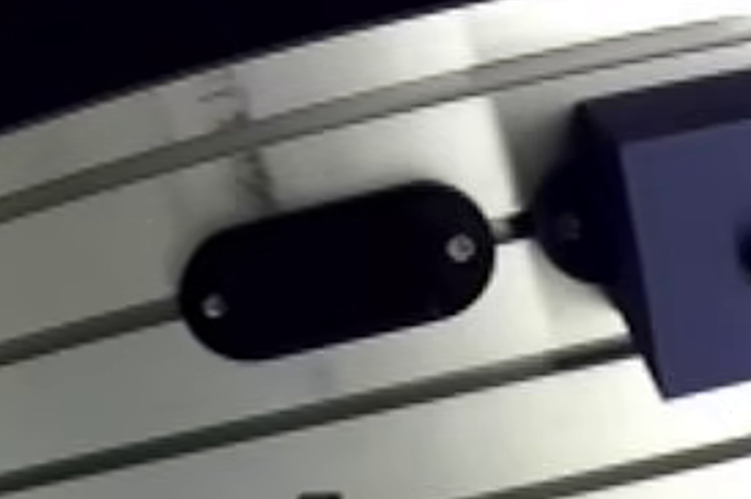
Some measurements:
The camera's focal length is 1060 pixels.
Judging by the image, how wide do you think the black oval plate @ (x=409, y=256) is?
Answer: It measures about 4.4 centimeters.
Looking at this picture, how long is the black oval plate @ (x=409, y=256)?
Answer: It's 10.3 centimeters long.
